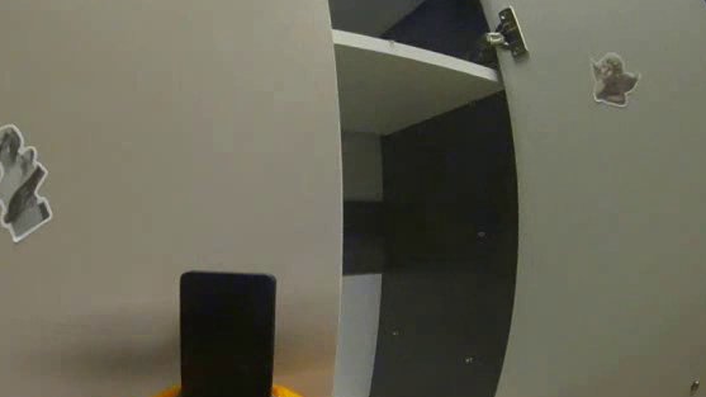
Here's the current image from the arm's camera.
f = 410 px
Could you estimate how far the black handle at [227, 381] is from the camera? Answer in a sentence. Its depth is about 11.1 cm.
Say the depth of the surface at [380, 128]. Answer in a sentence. Its depth is about 53.8 cm.
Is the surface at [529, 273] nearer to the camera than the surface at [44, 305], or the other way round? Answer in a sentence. The surface at [44, 305] is closest.
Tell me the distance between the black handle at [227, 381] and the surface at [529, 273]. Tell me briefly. ~30.4 cm
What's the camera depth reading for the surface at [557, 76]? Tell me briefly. Looks like 30.0 cm.
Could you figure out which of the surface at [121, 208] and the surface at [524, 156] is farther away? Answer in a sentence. The farther one is the surface at [524, 156].
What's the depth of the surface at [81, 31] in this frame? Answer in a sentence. I'd say 16.4 cm.
